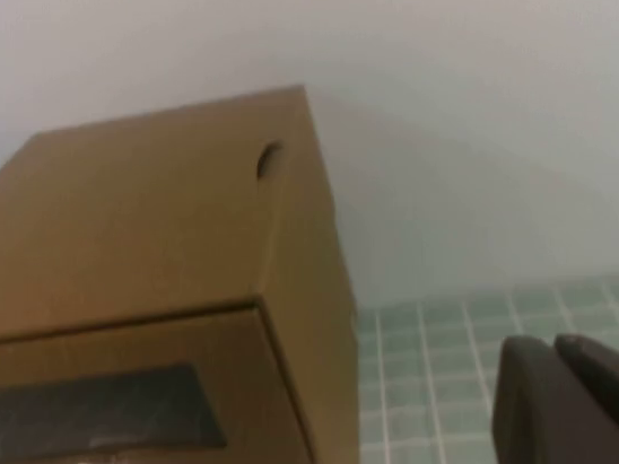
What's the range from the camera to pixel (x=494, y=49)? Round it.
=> 62 cm
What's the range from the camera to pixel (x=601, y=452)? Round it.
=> 7 cm
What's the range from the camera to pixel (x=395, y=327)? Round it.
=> 76 cm
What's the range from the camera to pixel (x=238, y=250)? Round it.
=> 40 cm
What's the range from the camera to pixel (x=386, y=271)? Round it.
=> 77 cm
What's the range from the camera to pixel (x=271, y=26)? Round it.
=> 62 cm
